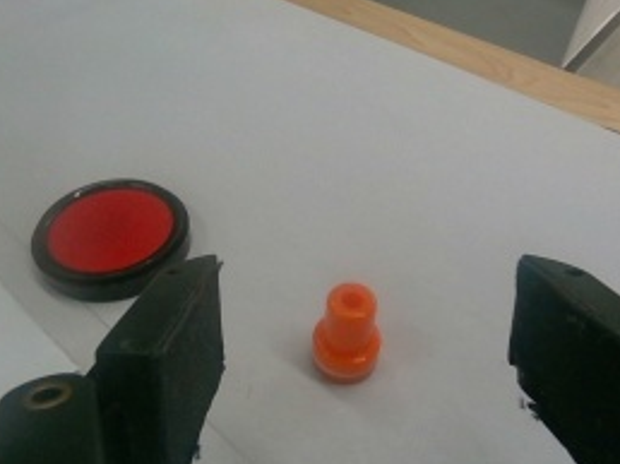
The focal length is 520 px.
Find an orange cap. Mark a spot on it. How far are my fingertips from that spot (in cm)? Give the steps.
Where the fingertips would meet: at (362, 294), depth ≈ 11.2 cm
Orange cap: at (349, 340), depth ≈ 18.8 cm
Ahead = object depth - fingertip depth = 18.8 - 11.2 = 7.6 cm
Right of the fingertips ≈ 0.1 cm
Down from the fingertips ≈ 2.1 cm
Distance = √(ahead² + right² + down²) = √(7.6² + 0.1² + 2.1²) = 7.9 cm
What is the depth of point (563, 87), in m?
0.406
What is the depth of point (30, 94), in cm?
33.3
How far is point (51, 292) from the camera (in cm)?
22.7
